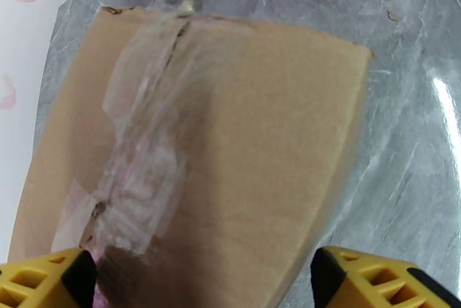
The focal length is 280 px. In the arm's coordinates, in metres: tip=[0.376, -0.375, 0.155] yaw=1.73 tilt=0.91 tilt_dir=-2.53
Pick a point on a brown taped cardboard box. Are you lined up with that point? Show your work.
Brown taped cardboard box: pixel (203, 279)
Spot straight below the gripper: (212, 264)
Gap right in the image ≈ 0.005 m, after correcting for the viewing angle (in raw pixels, the point is left of the landing spot)
Gap up in the image ≈ -0.003 m
Image right, in the arm's axes = (cos(yaw), sin(yaw)) = (cos(1.73), sin(1.73)) = (-0.159, 0.987)
Image up, in the arm's axes = (-sin(yaw), cos(yaw)) = (-0.987, -0.159)
Move = gap right × image right + gap up × image up = 0.005 × (-0.159, 0.987) + (-0.003) × (-0.987, -0.159) = (0.002, 0.005) m
New position = tip + move = (0.376, -0.375) + (0.002, 0.005) = (0.378, -0.370) m
Distance to move = √(0.002² + 0.005²) = 0.005 m
Lined up (within 0.02 m)? 0.005 < 0.02, so yes
